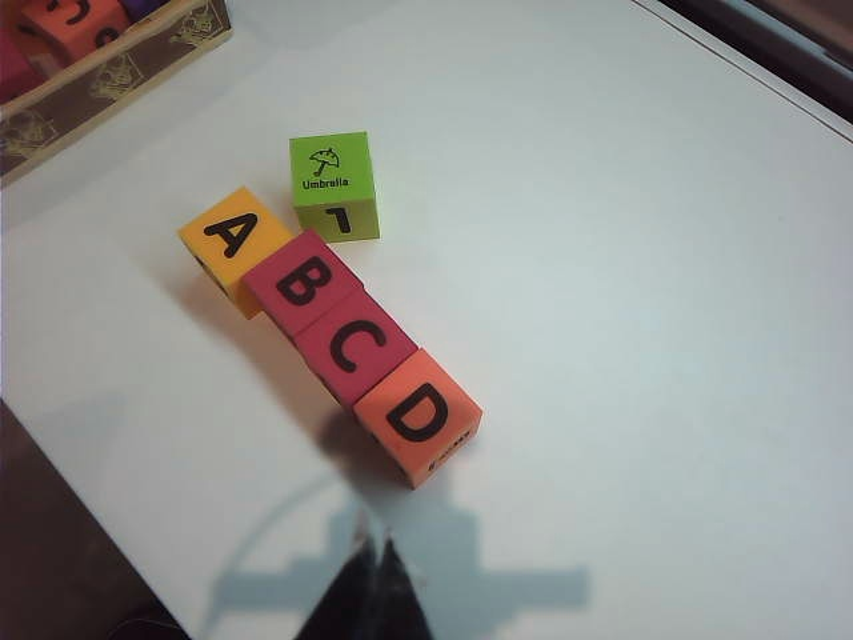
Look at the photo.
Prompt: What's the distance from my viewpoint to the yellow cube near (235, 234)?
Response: The depth is 36.5 centimeters.

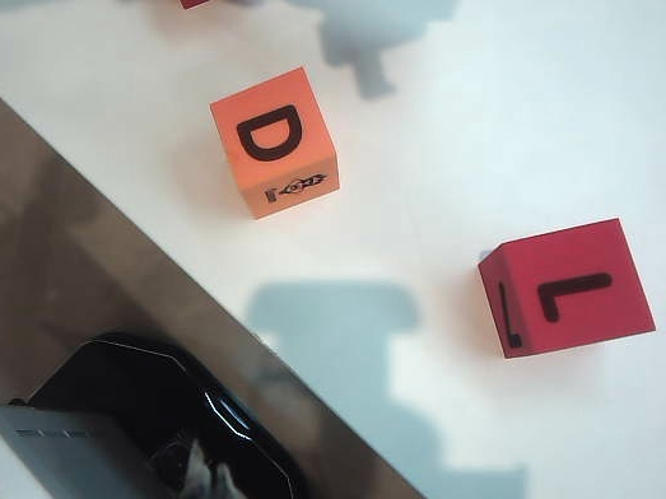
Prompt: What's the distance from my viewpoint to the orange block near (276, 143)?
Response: The depth is 28.3 centimeters.

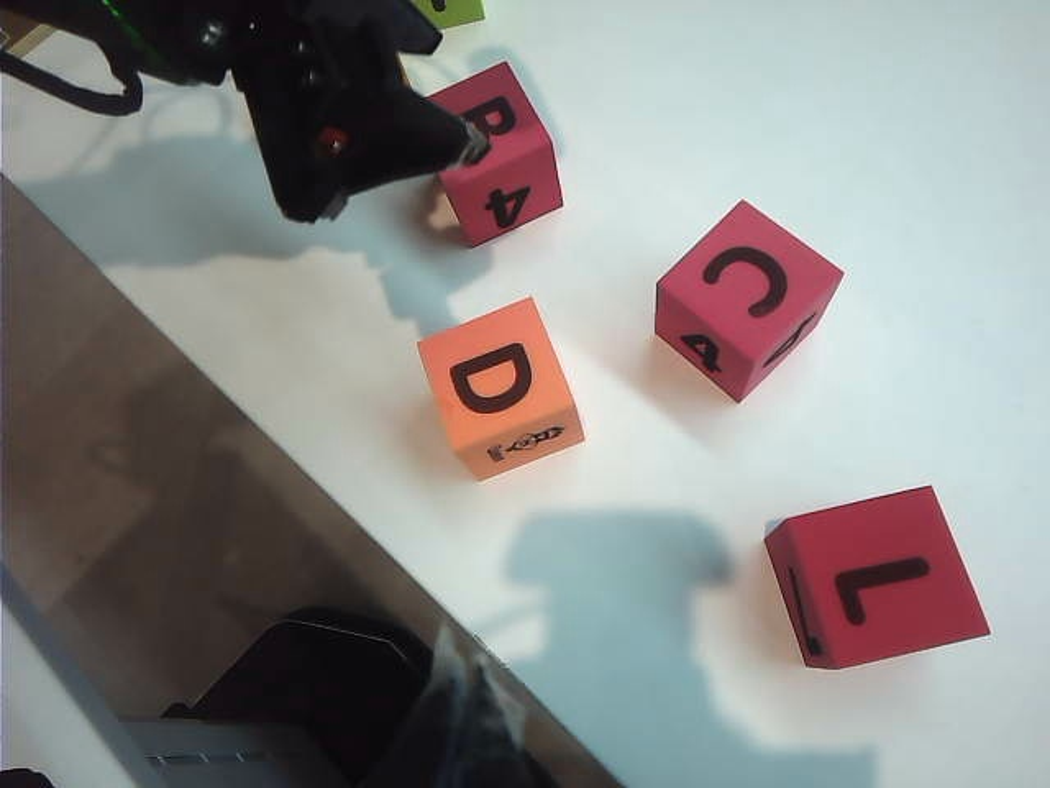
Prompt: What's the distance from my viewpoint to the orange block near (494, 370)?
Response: The depth is 29.3 centimeters.

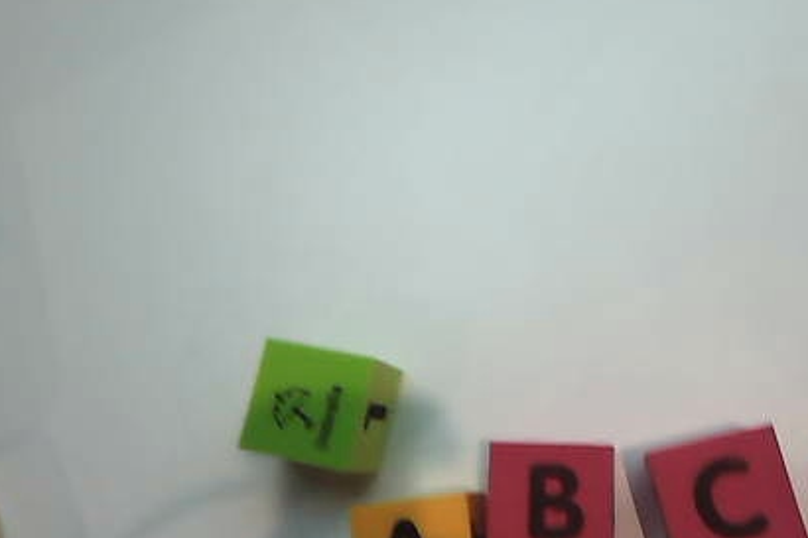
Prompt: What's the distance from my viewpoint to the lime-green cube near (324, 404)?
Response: The depth is 38.7 centimeters.

